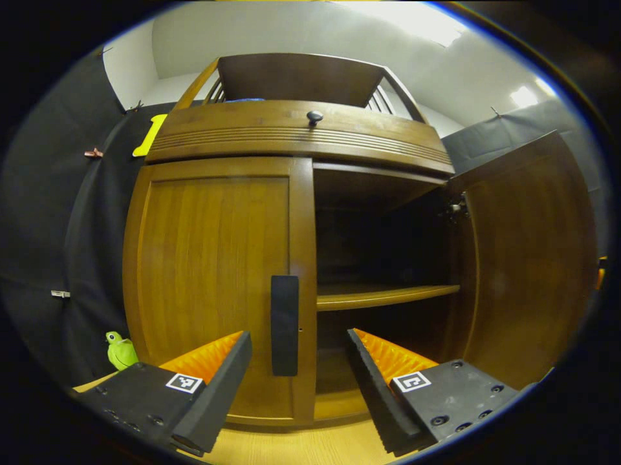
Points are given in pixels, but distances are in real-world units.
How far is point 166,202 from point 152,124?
2.993 feet

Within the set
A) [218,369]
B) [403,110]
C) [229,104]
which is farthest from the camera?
[403,110]

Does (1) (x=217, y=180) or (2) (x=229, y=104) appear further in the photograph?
(2) (x=229, y=104)

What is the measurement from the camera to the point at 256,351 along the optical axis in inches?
9.05

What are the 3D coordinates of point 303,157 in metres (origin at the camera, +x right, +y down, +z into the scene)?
(-0.010, -0.128, 0.293)

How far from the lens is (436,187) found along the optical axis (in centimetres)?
36.5

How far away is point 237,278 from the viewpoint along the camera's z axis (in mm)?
245

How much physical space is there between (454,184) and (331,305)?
335mm

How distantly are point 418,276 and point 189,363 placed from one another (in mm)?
487

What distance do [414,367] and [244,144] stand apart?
0.35 metres

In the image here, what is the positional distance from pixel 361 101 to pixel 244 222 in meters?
0.80

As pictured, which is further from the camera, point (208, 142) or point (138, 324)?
point (208, 142)

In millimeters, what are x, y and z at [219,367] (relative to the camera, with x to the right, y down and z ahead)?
(-52, 91, 89)

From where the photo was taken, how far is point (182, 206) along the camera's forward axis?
0.25 metres

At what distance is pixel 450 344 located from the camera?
0.28 meters

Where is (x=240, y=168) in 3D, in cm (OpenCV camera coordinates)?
(-9.7, -10.2, 26.7)

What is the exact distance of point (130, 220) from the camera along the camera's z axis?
22.1 centimetres

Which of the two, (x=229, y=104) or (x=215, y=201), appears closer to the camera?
(x=215, y=201)

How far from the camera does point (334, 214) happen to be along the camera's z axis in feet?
2.12

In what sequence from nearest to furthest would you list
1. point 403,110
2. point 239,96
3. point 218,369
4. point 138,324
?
point 218,369 → point 138,324 → point 239,96 → point 403,110

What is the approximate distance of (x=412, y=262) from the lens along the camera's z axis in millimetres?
470

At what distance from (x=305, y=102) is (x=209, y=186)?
25.7 cm

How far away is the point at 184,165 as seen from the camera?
10.01 inches
